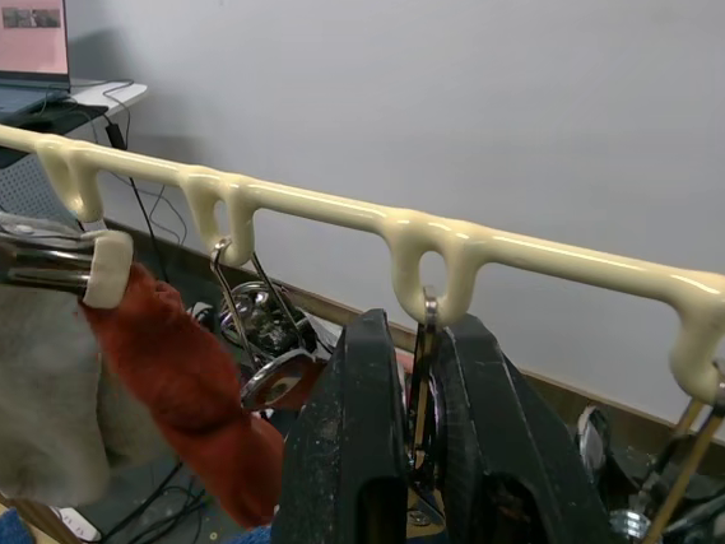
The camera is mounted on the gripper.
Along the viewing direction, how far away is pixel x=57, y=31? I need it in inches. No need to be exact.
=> 37 inches
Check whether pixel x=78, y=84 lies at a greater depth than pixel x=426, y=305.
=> Yes
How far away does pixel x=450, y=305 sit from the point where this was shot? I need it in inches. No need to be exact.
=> 3 inches
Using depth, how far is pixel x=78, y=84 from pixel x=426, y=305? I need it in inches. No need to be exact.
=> 46 inches
